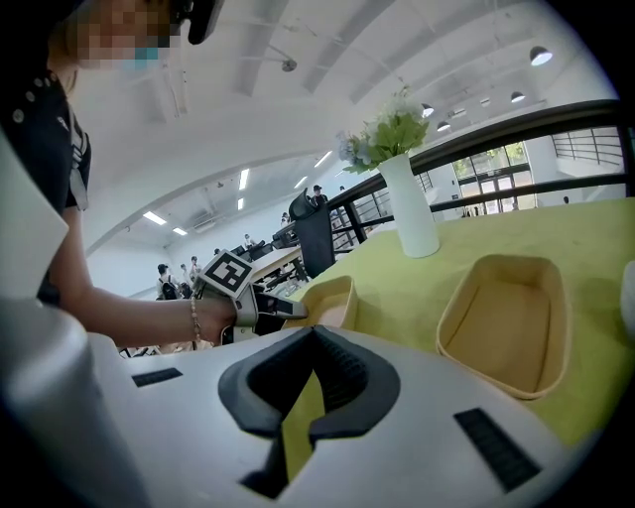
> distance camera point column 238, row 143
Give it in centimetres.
About 187.5 cm.
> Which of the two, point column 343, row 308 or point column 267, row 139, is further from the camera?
Point column 267, row 139.
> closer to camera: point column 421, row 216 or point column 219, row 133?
Point column 421, row 216.
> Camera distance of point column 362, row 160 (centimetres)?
About 29.8 cm.
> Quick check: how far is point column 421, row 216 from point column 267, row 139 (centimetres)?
About 276.1 cm.
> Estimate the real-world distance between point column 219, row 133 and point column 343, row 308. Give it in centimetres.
About 282.0 cm.
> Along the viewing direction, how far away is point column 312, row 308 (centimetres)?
About 32.5 cm.
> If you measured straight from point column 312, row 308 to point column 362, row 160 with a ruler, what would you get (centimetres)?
About 35.3 cm.
